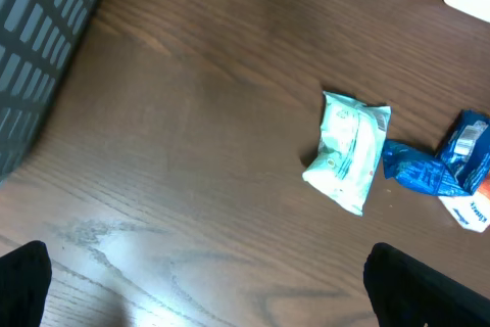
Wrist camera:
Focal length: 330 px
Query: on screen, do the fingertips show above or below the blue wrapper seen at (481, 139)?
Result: below
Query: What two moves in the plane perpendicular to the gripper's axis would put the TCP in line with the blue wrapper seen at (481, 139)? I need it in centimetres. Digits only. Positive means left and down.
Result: -30.0, 8.0
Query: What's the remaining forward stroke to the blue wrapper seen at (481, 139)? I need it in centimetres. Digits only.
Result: 25.2
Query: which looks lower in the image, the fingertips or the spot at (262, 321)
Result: the spot at (262, 321)
